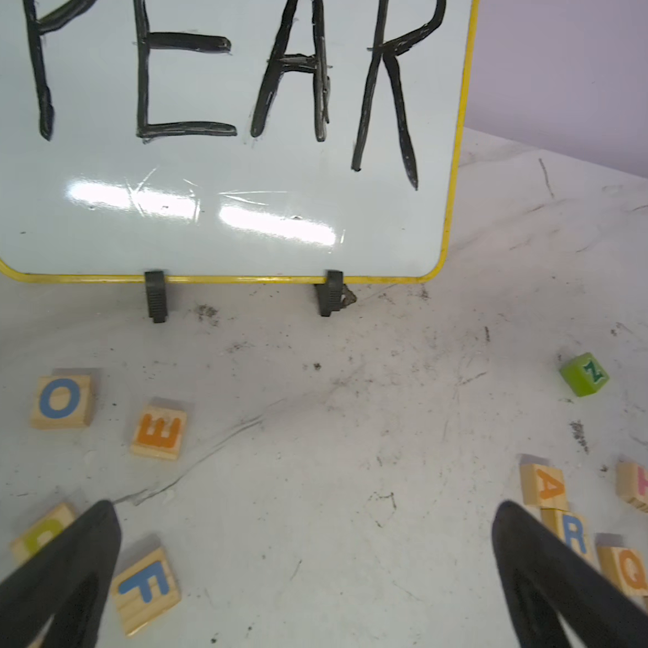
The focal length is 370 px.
the green cube lateral offset from jaws (cm) = right 26.5
shift to point the gripper at the whiteboard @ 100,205 (cm) = left 14.5, up 3.4
end-effector offset to the block @ 144,591 (cm) = left 9.3, down 13.7, forward 5.8
the whiteboard depth value (cm) = 25.7
